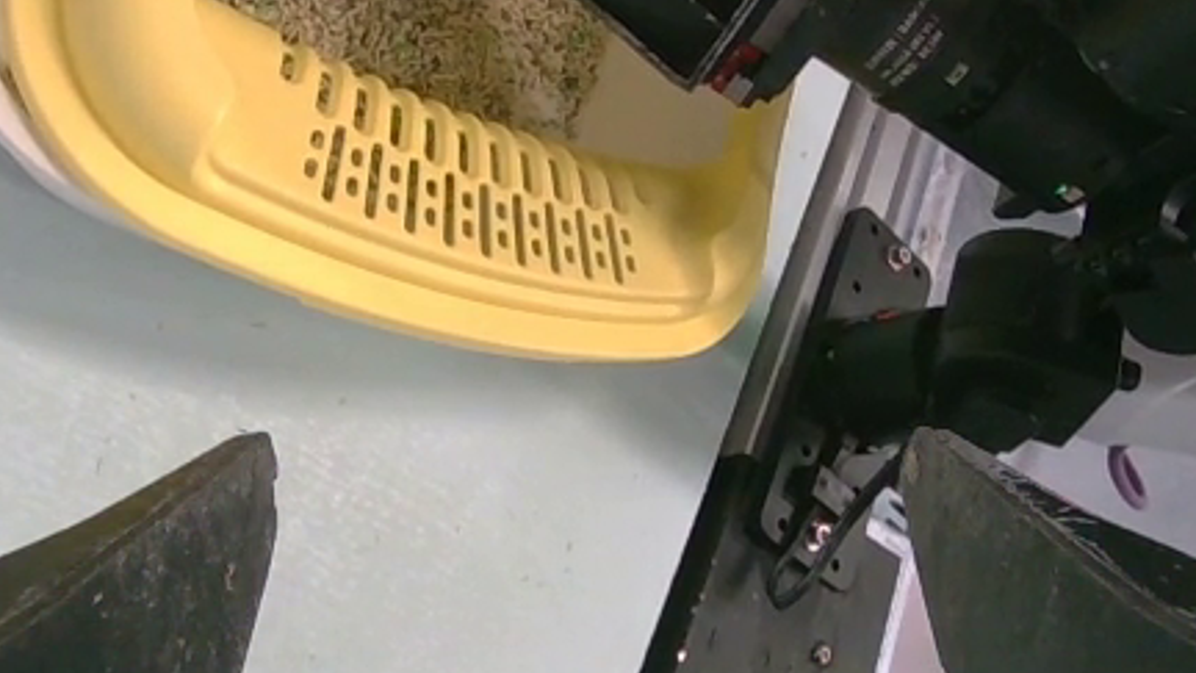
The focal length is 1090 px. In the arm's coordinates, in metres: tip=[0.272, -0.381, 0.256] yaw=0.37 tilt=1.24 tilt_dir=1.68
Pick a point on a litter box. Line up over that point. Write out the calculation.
Litter box: at (397, 211)
Going straight down, the gripper lands at: (126, 533)
Gap right in the picture ≈ 0.043 m
Gap up in the picture ≈ 0.088 m
Picture right, in the arm's axes = (cos(yaw), sin(yaw)) = (cos(0.37), sin(0.37)) = (0.932, 0.362)
Picture up, in the arm's axes = (-sin(yaw), cos(yaw)) = (-0.362, 0.932)
Move = gap right · picture right + gap up · picture up = 0.043 · (0.932, 0.362) + 0.088 · (-0.362, 0.932) = (0.008, 0.098) m
Target = tip + move = (0.272, -0.381) + (0.008, 0.098) = (0.280, -0.283) m
Distance to move = √(0.008² + 0.098²) = 0.098 m
Already lined up (within 0.02 m)? 0.098 ≥ 0.02, so no
